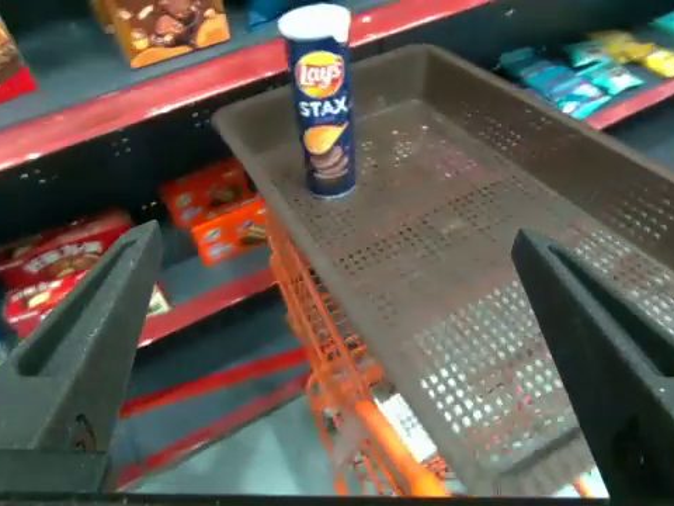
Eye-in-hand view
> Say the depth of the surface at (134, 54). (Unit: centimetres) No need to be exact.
Roughly 56 centimetres.
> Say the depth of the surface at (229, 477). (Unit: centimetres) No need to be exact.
Roughly 107 centimetres.
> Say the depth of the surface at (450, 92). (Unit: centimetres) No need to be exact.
Roughly 65 centimetres.
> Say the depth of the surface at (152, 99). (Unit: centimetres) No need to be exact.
Roughly 56 centimetres.
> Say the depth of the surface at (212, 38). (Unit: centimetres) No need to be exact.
Roughly 60 centimetres.
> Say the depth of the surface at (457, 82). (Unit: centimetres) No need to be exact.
Roughly 64 centimetres.
